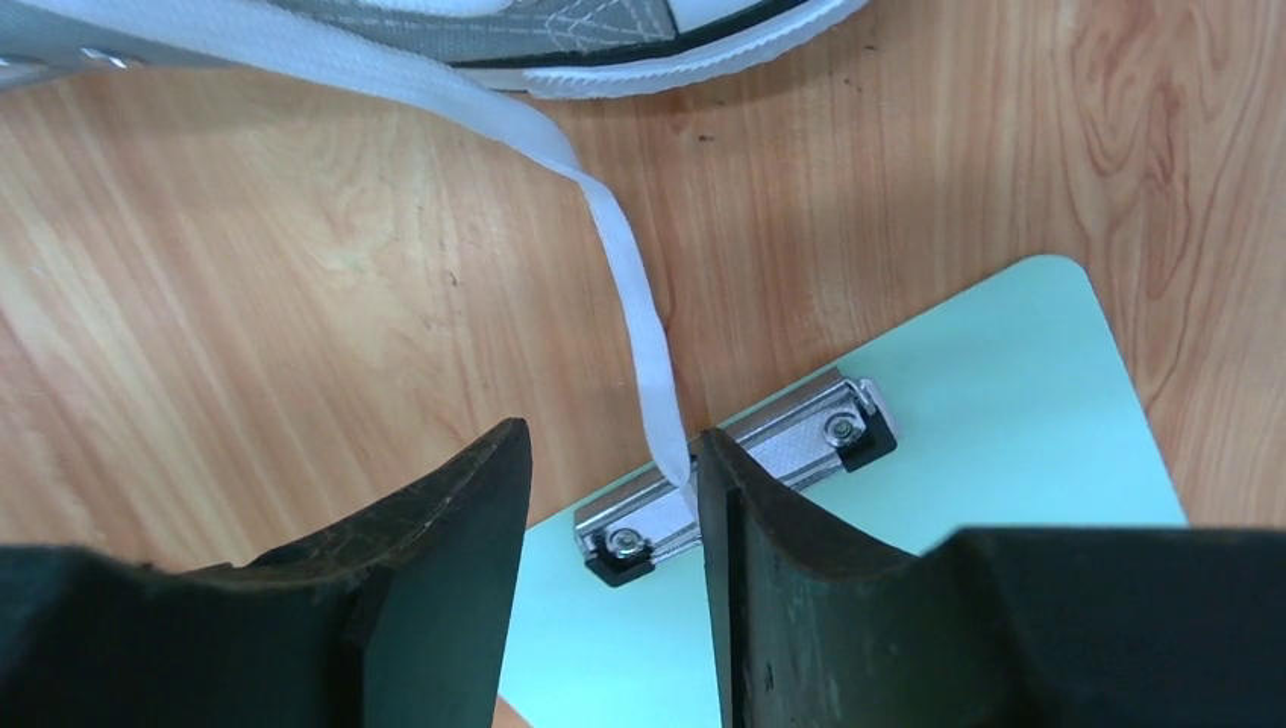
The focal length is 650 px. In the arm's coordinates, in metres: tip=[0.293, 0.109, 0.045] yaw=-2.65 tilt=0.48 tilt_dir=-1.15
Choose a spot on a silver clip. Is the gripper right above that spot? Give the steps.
Silver clip: pixel (792, 449)
Going straight down, the gripper lands at: (612, 375)
Offset right in the image ≈ 0.050 m
Offset up in the image ≈ -0.020 m
Image right, in the arm's axes = (cos(yaw), sin(yaw)) = (cos(-2.65), sin(-2.65)) = (-0.882, -0.472)
Image up, in the arm's axes = (-sin(yaw), cos(yaw)) = (0.472, -0.882)
Move = offset right * image right + offset up * image up = 0.050 * (-0.882, -0.472) + (-0.020) * (0.472, -0.882) = (-0.054, -0.006) m
Target = tip + move = (0.293, 0.109) + (-0.054, -0.006) = (0.239, 0.103) m
Distance to move = sqrt((-0.054)^2 + (-0.006)^2) = 0.054 m
Lined up (within 0.02 m)? 0.054 >= 0.02, so no
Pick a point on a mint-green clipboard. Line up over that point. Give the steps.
Mint-green clipboard: pixel (971, 455)
Going straight down, the gripper lands at: (612, 375)
Offset right in the image ≈ 0.104 m
Offset up in the image ≈ -0.025 m
Image right, in the arm's axes = (cos(yaw), sin(yaw)) = (cos(-2.65), sin(-2.65)) = (-0.882, -0.472)
Image up, in the arm's axes = (-sin(yaw), cos(yaw)) = (0.472, -0.882)
Move = offset right * image right + offset up * image up = 0.104 * (-0.882, -0.472) + (-0.025) * (0.472, -0.882) = (-0.104, -0.027) m
Target = tip + move = (0.293, 0.109) + (-0.104, -0.027) = (0.189, 0.082) m
Distance to move = sqrt((-0.104)^2 + (-0.027)^2) = 0.107 m
Lined up before the move (within 0.02 m)? 0.107 >= 0.02, so no
